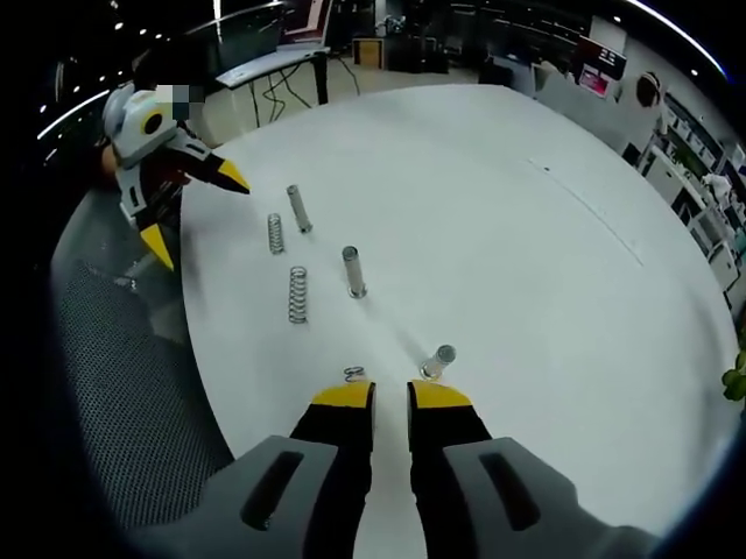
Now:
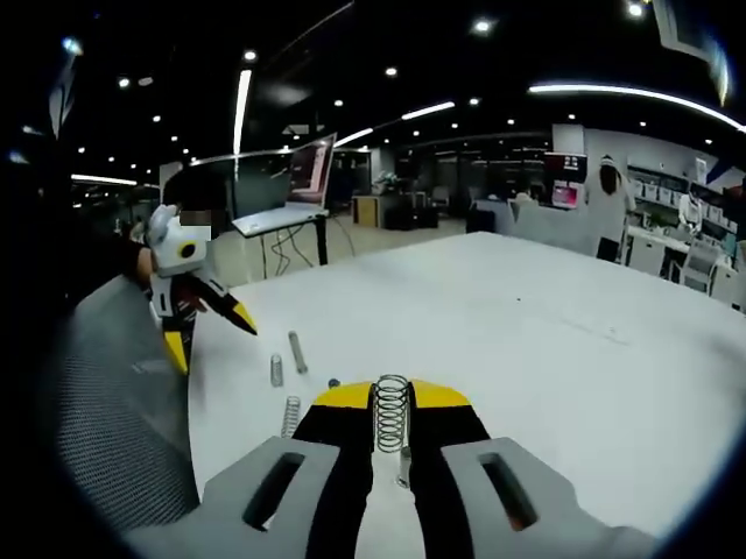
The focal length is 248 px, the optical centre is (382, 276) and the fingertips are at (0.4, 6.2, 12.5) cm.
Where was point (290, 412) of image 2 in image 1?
[295, 286]
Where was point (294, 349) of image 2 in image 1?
[295, 206]
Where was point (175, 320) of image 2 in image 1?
[151, 212]
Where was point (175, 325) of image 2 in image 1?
[151, 219]
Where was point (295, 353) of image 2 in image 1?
[296, 210]
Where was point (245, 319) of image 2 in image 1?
[234, 179]
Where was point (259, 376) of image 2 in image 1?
[257, 246]
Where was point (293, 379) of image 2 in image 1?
[295, 241]
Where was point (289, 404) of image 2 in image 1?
[294, 276]
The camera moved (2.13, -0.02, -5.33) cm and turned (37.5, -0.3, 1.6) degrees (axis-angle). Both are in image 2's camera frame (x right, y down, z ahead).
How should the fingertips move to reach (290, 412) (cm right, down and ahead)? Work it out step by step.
Same point in image 1: (295, 286)
Lens distortion: too large to triangulate
Depth ≈ 23.1 cm
Right of the camera ≈ -10.2 cm
Down from the camera ≈ 15.2 cm
From the fingertips = (right, down, depth) - fingertips = (-10.2, 15.2, 23.1) - (0.4, 6.2, 12.5) = (-10.6, 9.0, 10.6) cm
Is that point where the fingertips would close? no
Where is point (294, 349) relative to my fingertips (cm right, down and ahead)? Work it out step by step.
Same point in image 1: (295, 206)
Lens distortion: too large to triangulate
Depth ≈ 28.7 cm
Right of the camera ≈ -11.0 cm
Down from the camera ≈ 9.3 cm
From the fingertips = (right, down, depth) - fingertips = (-11.0, 9.3, 28.7) - (0.4, 6.2, 12.5) = (-11.4, 3.1, 16.2) cm
Is that point where the fingertips would close? no
